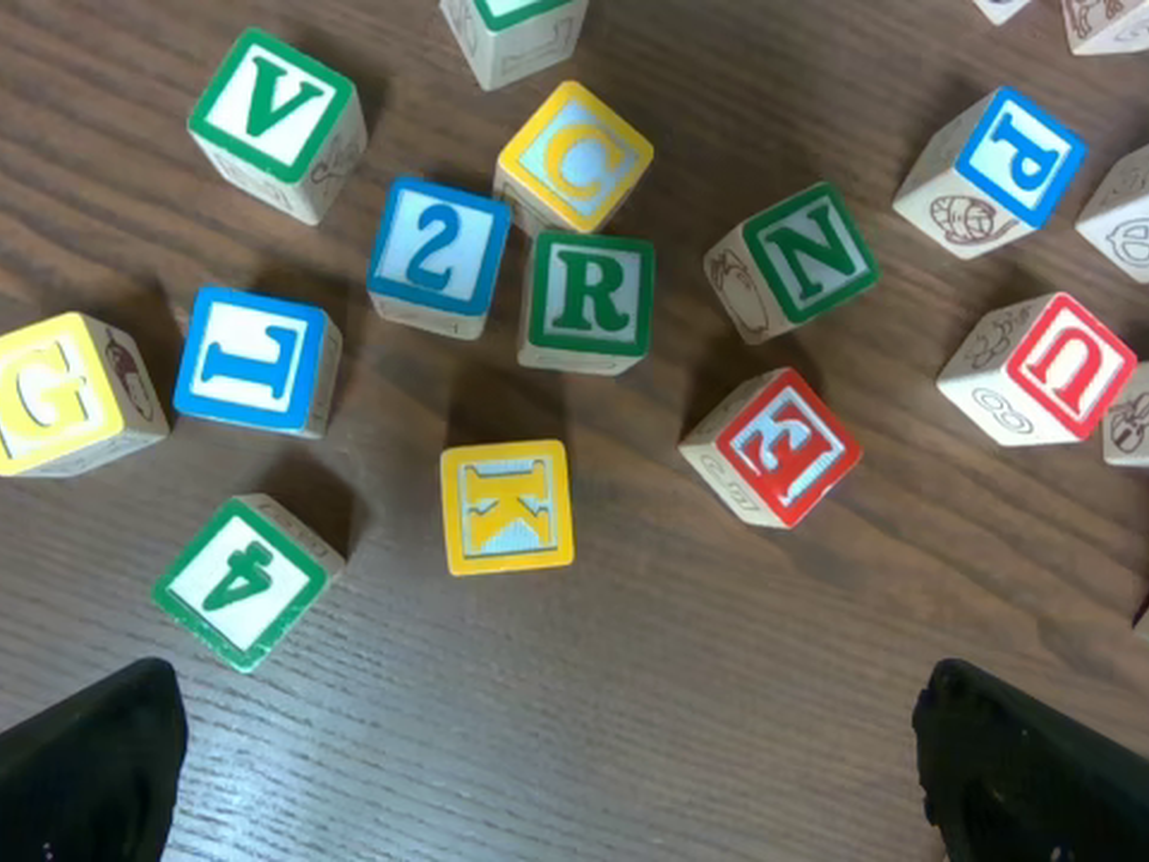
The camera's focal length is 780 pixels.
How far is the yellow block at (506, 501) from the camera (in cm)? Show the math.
Physical span ≈ 3.0 cm
Edge pixels: (501, 443), (512, 570)
Apparent span = √((512 - 501)² + (570 - 443)²) = 127 px
Depth = focal length · physical span / apparent span = 780 · 3.0 / 127 = 18.4 cm
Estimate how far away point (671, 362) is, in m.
0.223
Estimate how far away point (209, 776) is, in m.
0.201
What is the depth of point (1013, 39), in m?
0.244
